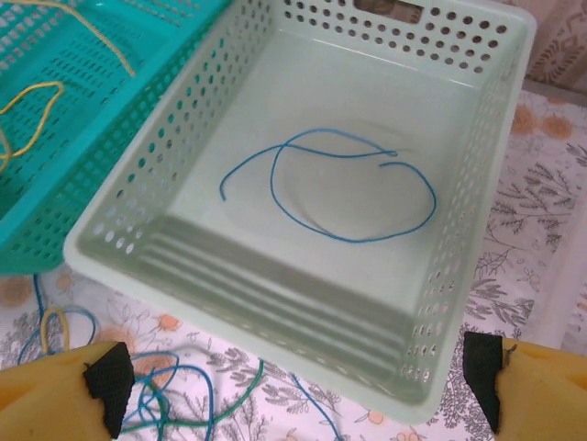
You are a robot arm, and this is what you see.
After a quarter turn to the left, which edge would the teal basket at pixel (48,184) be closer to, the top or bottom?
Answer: Bottom.
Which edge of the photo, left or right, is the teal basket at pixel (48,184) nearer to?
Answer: Left.
